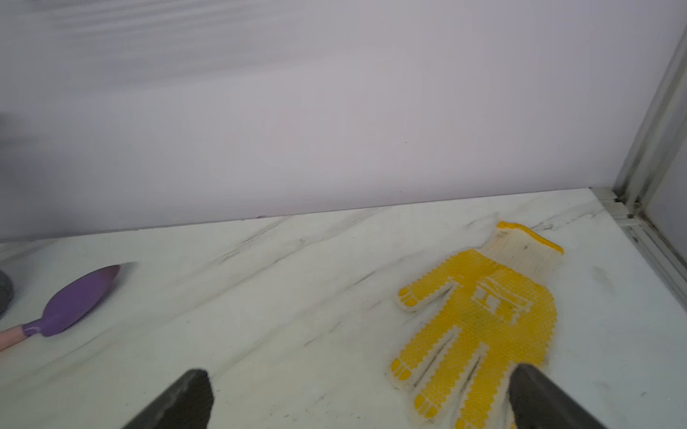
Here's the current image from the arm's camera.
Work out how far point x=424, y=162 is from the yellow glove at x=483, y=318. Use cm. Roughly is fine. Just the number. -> 21
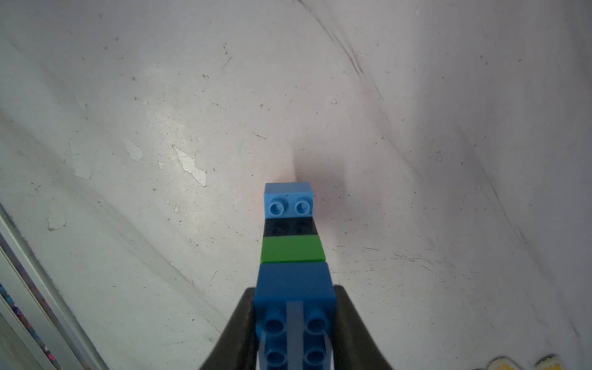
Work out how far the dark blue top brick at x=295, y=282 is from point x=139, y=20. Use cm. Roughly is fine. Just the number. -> 19
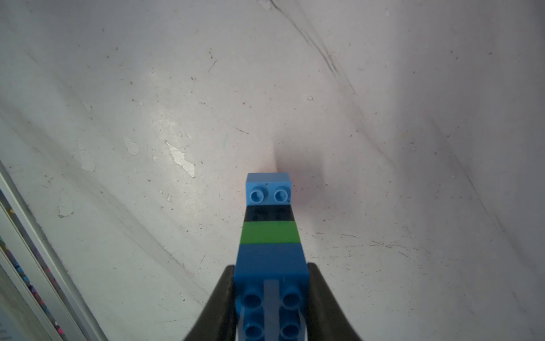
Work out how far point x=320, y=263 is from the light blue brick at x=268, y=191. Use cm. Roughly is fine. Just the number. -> 14
